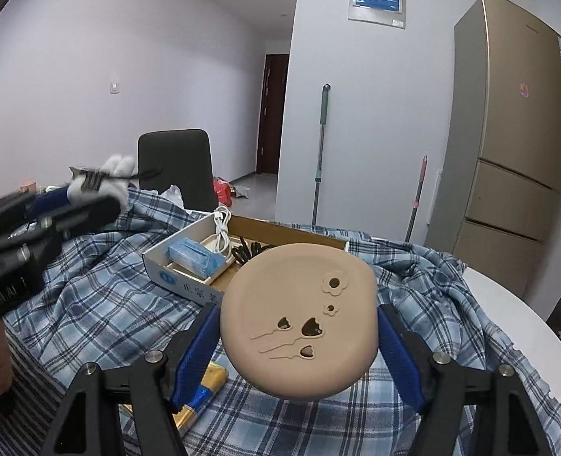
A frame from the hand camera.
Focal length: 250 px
(1) For the log: distance between the draped cloth @ (105, 307) and the spot at pixel (313, 227), in cm? Just the number.
Solution: 41.6
(2) For the log: distance between the tan round cushion @ (300, 323) and the cardboard box @ (178, 285), in cm? Just the number.
Solution: 21.9
(3) For the log: distance between the spot at pixel (369, 208) and the spot at pixel (266, 400), in cm? Just the number.
Solution: 135.0
(4) For the log: distance between the spot at pixel (185, 412) and the spot at pixel (230, 164), in cm? Just the number.
Solution: 353.2
(5) For the log: distance between the spot at pixel (370, 350) and the spot at pixel (234, 414), in cm? Just the number.
Solution: 14.1
(6) Is the spot at pixel (370, 350) set back farther from the camera than the spot at pixel (266, 400)? Return a boolean.
Solution: False
(7) The draped cloth @ (105, 307) — depth, in cm? Just the number.
Solution: 24.9
